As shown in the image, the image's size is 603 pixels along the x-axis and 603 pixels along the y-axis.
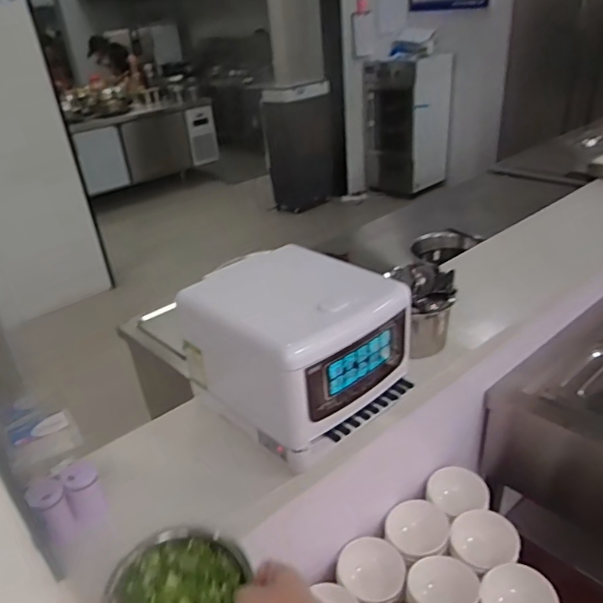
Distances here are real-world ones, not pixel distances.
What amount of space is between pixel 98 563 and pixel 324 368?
403mm

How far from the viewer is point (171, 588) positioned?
21.50 inches

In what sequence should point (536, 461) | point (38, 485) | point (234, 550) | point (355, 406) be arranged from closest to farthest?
point (234, 550)
point (38, 485)
point (355, 406)
point (536, 461)

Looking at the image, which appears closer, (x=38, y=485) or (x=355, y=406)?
(x=38, y=485)

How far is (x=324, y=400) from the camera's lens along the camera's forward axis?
72.6 cm

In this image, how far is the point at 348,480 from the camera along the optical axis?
107.3 cm

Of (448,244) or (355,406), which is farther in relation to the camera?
(448,244)

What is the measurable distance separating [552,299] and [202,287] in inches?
34.45

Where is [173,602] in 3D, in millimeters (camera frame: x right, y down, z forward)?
(-132, 310, 535)

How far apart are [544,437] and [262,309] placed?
68.3 centimetres

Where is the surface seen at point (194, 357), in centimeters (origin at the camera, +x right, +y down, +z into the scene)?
(-16.9, 9.0, 85.4)

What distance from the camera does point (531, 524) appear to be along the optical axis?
3.992 ft

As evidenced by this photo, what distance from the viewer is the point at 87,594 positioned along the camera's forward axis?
68.3cm

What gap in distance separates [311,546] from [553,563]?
0.526 metres

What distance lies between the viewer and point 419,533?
1.021 meters

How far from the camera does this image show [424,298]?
0.990 m

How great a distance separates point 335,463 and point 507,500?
0.468 m

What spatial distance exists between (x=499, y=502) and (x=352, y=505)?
410 millimetres

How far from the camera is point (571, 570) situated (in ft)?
3.545

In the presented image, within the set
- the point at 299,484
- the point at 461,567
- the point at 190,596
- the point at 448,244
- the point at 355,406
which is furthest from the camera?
the point at 448,244

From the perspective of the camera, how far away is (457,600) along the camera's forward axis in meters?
0.877

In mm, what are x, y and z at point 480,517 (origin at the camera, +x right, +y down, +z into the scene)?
(341, 411, 1006)

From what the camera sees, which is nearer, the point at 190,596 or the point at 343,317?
the point at 190,596
